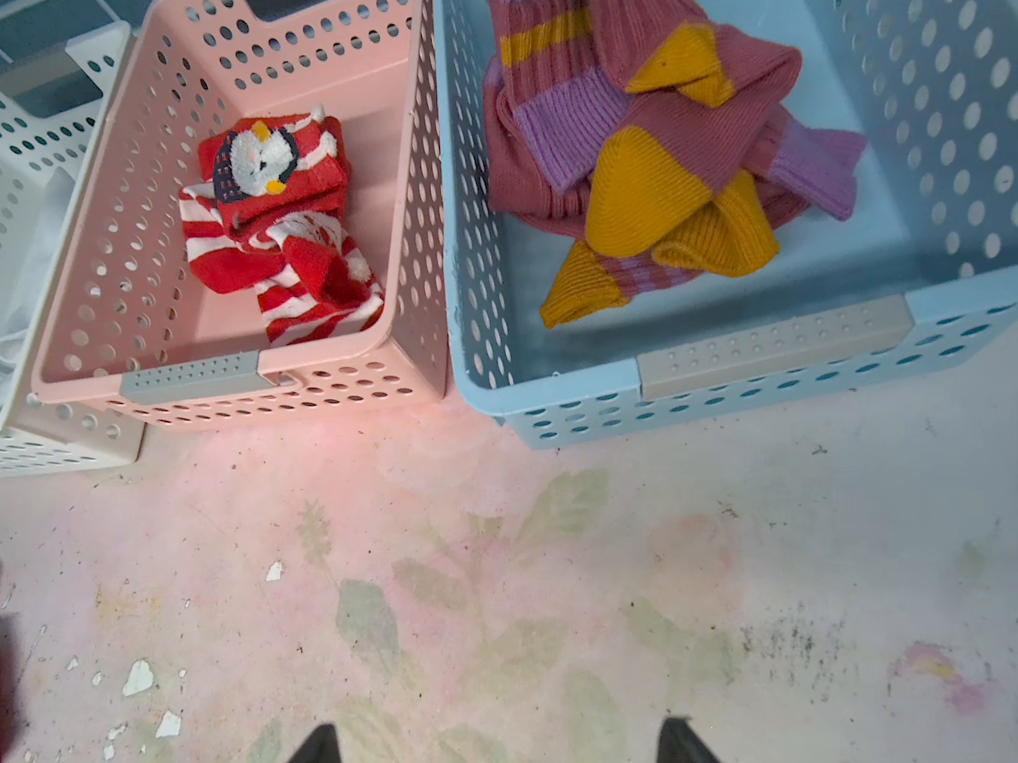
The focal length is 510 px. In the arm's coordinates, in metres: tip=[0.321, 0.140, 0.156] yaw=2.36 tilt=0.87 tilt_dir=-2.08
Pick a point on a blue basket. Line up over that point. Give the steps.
Blue basket: pixel (1007, 199)
Going straight down, the gripper lands at: (585, 693)
Error right in the image ≈ 0.171 m
Error up in the image ≈ 0.164 m
Image right, in the arm's axes = (cos(yaw), sin(yaw)) = (cos(2.36), sin(2.36)) = (-0.710, 0.704)
Image up, in the arm's axes = (-sin(yaw), cos(yaw)) = (-0.704, -0.710)
Move = error right × image right + error up × image up = 0.171 × (-0.710, 0.704) + 0.164 × (-0.704, -0.710) = (-0.237, 0.004) m
Target = tip + move = (0.321, 0.140) + (-0.237, 0.004) = (0.084, 0.144) m
Length of the move = √((-0.237)² + 0.004²) = 0.237 m
Lined up before moving (within 0.02 m)? 0.237 ≥ 0.02, so no
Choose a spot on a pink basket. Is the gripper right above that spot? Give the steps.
Pink basket: pixel (155, 346)
Going straight down, the gripper lands at: (585, 693)
Error right in the image ≈ -0.263 m
Error up in the image ≈ 0.188 m
Image right, in the arm's axes = (cos(yaw), sin(yaw)) = (cos(2.36), sin(2.36)) = (-0.710, 0.704)
Image up, in the arm's axes = (-sin(yaw), cos(yaw)) = (-0.704, -0.710)
Move = error right × image right + error up × image up = -0.263 × (-0.710, 0.704) + 0.188 × (-0.704, -0.710) = (0.054, -0.319) m
Target = tip + move = (0.321, 0.140) + (0.054, -0.319) = (0.375, -0.179) m
Length of the move = √(0.054² + (-0.319)²) = 0.324 m
Lined up (within 0.02 m)? 0.324 ≥ 0.02, so no
